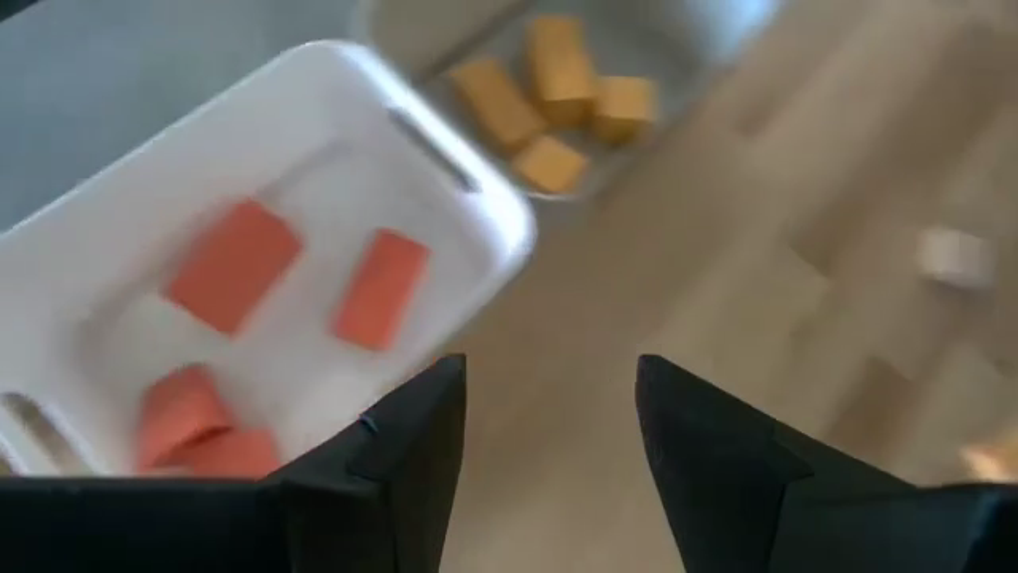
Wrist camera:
Sweeping a vertical line from the image's left edge toward its right, would it reach the red block near <245, 252> before the small pale block near <549, 164>? Format: JSON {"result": "yes"}
After swapping the positions of the small pale block near <549, 164> and the red block near <245, 252> in an editor, which side of the red block near <245, 252> is the small pale block near <549, 164> on, left or right? Format: JSON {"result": "left"}
Cropping slivers off the image's lower edge, which object is lost sooner, the red block near <245, 252> or the small pale block near <549, 164>? Format: JSON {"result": "the red block"}
